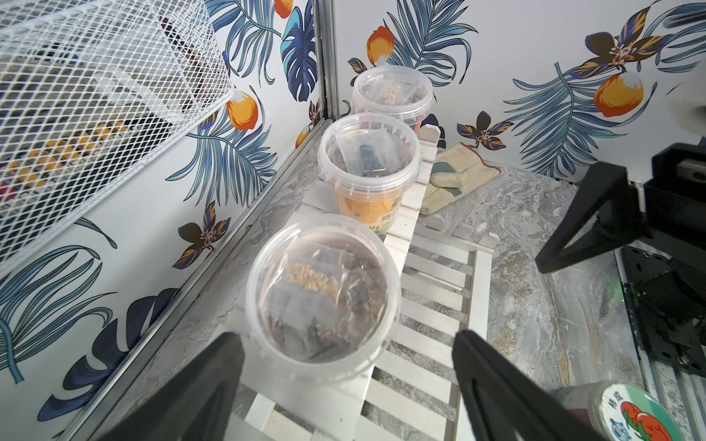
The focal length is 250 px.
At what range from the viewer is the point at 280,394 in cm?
13.7

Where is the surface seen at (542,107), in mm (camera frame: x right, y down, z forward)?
(454, -218, 576)

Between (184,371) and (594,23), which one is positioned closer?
(184,371)

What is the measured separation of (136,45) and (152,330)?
16.67 inches

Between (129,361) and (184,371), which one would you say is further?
(129,361)

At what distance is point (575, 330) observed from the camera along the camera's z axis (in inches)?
16.08

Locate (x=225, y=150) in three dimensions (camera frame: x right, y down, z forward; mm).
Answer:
(-240, -103, 484)

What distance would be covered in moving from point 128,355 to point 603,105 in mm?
1014

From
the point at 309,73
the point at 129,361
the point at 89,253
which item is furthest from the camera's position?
the point at 309,73

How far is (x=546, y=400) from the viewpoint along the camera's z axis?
63 millimetres

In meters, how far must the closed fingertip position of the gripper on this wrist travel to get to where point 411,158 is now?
0.11

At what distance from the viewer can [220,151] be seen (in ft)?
1.56

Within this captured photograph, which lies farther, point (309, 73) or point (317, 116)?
point (317, 116)

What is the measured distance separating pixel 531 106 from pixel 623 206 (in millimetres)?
518

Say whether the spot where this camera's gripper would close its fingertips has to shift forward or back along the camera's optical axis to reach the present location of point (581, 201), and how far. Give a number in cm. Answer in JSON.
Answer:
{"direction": "forward", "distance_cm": 8.8}

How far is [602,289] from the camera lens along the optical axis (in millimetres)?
447

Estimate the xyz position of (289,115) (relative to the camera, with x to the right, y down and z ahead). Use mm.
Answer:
(-152, -222, 643)

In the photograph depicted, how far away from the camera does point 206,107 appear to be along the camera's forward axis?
0.26 metres

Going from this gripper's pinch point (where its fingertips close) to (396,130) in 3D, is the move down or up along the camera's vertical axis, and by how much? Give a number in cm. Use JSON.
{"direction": "up", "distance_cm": 10.1}

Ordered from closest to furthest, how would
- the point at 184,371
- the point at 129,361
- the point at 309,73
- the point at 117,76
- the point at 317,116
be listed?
the point at 184,371 < the point at 117,76 < the point at 129,361 < the point at 309,73 < the point at 317,116

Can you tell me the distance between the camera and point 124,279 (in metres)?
0.38

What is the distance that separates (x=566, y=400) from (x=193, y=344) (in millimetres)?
553

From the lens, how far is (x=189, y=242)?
1.530 ft

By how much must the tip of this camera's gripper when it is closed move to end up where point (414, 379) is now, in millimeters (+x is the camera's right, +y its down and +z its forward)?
(72, 123, 170)

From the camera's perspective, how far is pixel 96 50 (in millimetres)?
196

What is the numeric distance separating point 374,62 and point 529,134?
0.44 meters

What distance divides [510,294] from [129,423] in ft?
1.74
